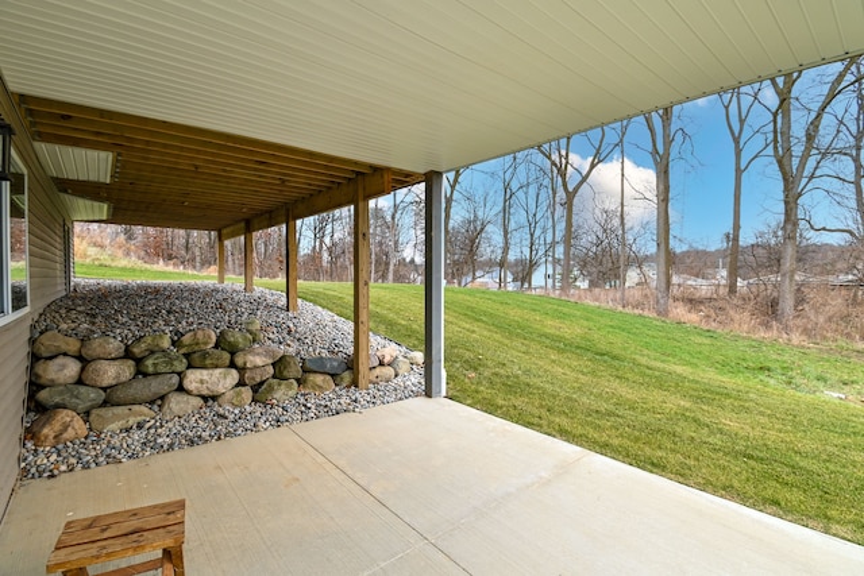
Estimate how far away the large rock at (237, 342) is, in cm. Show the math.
Opposite edges: (216, 340), (253, 343)
Physical size ≈ 38.8 cm
Size in the image = √((253 − 216)² + (343 − 340)²) = 37 px
Focal length ≈ 390 px
Distance from the camera = focal length × physical size ÷ size in the image = 390 × 38.8 ÷ 37 = 409.0 cm
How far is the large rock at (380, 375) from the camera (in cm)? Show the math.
Opposite edges: (369, 374), (395, 374)
Physical size ≈ 32.3 cm
Size in the image = 395 − 369 = 26 px
Distance from the camera = focal length × physical size ÷ size in the image = 390 × 32.3 ÷ 26 = 484.5 cm
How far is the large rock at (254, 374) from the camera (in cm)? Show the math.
Opposite edges: (239, 379), (273, 372)
Physical size ≈ 36.4 cm
Size in the image = √((273 − 239)² + (379 − 372)²) = 35 px
Distance from the camera = focal length × physical size ÷ size in the image = 390 × 36.4 ÷ 35 = 405.6 cm
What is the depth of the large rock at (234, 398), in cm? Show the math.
Opposite edges: (216, 399), (252, 398)
Physical size ≈ 36.0 cm
Size in the image = √((252 − 216)² + (399 − 398)²) = 36 px
Distance from the camera = focal length × physical size ÷ size in the image = 390 × 36.0 ÷ 36 = 390.0 cm
